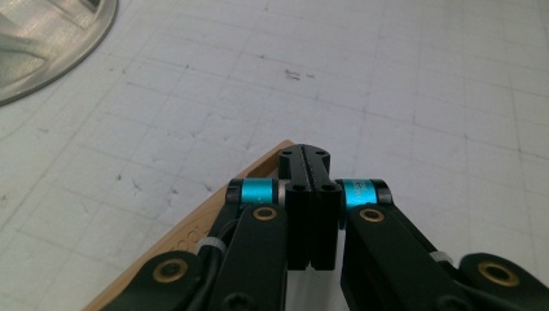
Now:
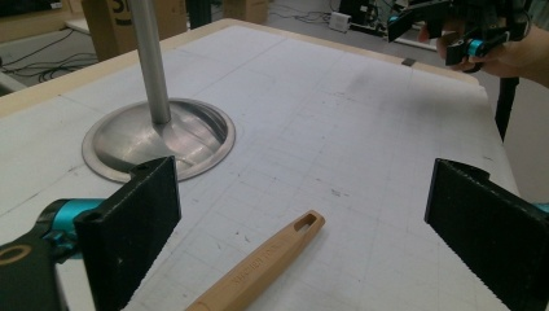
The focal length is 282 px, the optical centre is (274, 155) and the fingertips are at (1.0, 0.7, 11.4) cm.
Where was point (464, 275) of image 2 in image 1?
[508, 183]
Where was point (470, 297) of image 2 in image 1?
[521, 220]
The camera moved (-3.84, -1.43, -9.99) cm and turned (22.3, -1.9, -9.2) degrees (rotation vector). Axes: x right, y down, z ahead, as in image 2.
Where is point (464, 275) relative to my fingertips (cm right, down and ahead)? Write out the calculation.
Same point in image 1: (508, 183)
Lens distortion: small
Without the rotation = (508, 183) rotated by (-22.3, 1.9, 9.2) degrees = (545, 356)
Disparity in x = 545 - 464 = 81 px
Pixels from centre = 545 - 274 = 271 px
Depth = (focal length * move right - pixels from centre * move ahead) / disparity = (282 * (-3.84) - 271 * (-9.99)) / 81 = (-1082.88 - (-2707.29)) / 81 = 1624.41 / 81 = 20.1 cm
Right of the camera ~ 13.7 cm
Down from the camera ~ 8.6 cm
From the fingertips = (right, down, depth) - fingertips = (13.7, 8.6, 20.1) - (1.0, 0.7, 11.4) = (12.7, 7.9, 8.7) cm
Is that point where the fingertips would close? no
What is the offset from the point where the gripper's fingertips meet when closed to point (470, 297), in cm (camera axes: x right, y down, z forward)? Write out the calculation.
Same point in image 1: (521, 220)
Lens distortion: small
Without the rotation = (521, 220) rotated by (-22.3, 1.9, 9.2) degrees = (572, 415)
Disparity in y = 415 - 297 = 118 px
Pixels from centre = 415 - 155 = 260 px
Depth = (focal length * move down - pixels from centre * move ahead) / disparity = (282 * (-1.43) - 260 * (-9.99)) / 118 = (-403.26 - (-2597.4)) / 118 = 2194.14 / 118 = 18.6 cm
Right of the camera ~ 13.1 cm
Down from the camera ~ 9.5 cm
From the fingertips = (right, down, depth) - fingertips = (13.1, 9.5, 18.6) - (1.0, 0.7, 11.4) = (12.1, 8.8, 7.2) cm
Is that point where the fingertips would close? no
